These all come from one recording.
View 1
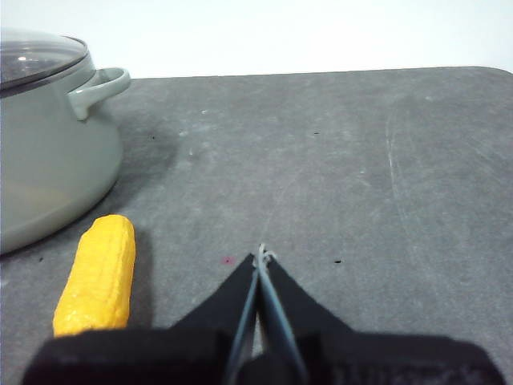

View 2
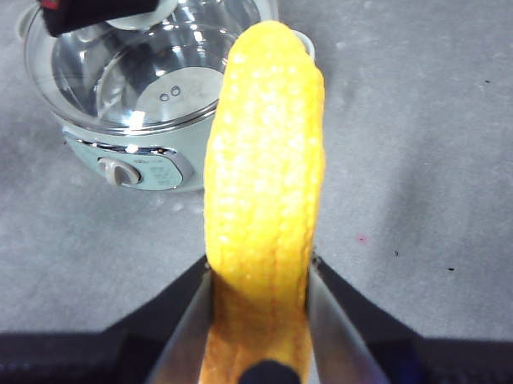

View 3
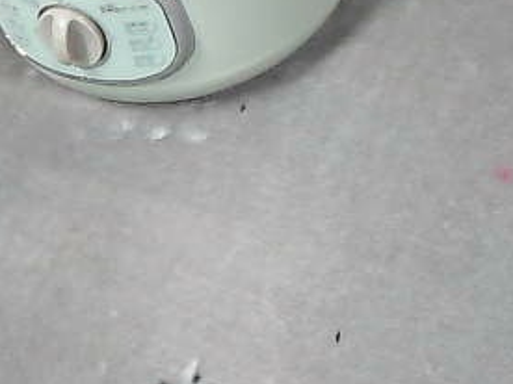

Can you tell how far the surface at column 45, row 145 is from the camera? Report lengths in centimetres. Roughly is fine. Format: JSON {"result_cm": 53}
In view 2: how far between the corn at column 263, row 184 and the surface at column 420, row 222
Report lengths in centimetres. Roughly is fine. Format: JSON {"result_cm": 33}
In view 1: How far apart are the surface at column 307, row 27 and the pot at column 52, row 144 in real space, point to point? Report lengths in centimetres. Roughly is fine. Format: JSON {"result_cm": 53}
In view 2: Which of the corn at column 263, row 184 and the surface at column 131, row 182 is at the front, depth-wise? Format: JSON {"result": "corn at column 263, row 184"}
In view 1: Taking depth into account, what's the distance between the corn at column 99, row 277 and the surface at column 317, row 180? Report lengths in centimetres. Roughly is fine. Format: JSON {"result_cm": 23}
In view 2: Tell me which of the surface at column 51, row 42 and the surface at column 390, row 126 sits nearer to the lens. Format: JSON {"result": "surface at column 51, row 42"}
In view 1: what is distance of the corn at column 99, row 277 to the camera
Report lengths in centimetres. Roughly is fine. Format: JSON {"result_cm": 24}
